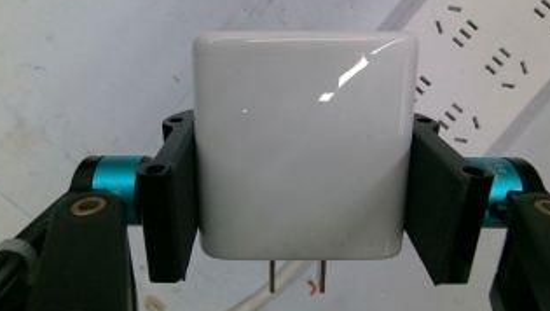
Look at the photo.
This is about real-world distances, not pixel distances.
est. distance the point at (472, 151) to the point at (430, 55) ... 2.5 inches
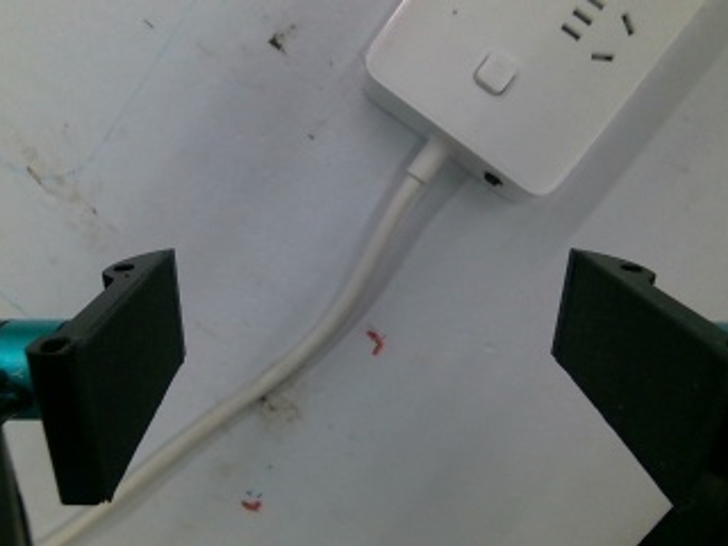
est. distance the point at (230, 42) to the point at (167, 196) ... 2.9 inches
